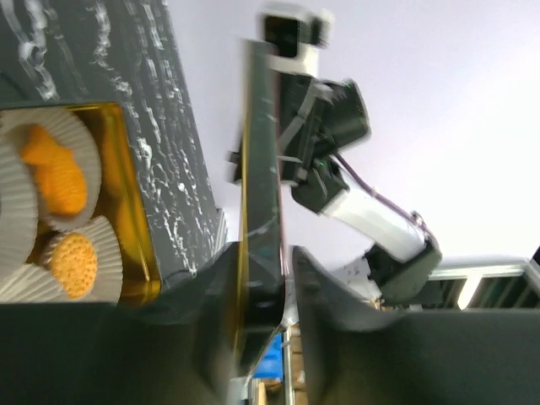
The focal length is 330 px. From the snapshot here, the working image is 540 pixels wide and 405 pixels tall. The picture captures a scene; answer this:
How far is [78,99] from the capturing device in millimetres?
283

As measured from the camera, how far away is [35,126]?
20.4cm

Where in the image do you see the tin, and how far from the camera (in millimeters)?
(126, 194), 265 millimeters

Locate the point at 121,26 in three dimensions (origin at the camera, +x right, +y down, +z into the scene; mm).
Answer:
(-172, -204, 372)

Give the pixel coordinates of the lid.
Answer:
[260,152]

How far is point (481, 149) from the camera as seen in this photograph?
2.392 ft

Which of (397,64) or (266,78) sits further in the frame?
(397,64)

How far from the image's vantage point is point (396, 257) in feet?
1.704

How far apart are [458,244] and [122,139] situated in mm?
921

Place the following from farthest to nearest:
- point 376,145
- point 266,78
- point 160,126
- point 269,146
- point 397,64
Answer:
point 376,145, point 397,64, point 160,126, point 266,78, point 269,146

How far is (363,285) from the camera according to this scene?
0.559 meters

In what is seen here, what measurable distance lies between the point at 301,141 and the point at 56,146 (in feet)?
0.639

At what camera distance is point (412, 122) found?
694 mm

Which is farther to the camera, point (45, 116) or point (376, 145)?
point (376, 145)

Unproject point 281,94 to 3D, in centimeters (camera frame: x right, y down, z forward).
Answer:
(0.9, -10.3, 30.6)

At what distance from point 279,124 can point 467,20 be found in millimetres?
526

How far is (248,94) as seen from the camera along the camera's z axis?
161 mm

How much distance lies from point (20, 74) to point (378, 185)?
2.336 ft

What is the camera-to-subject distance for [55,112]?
212mm
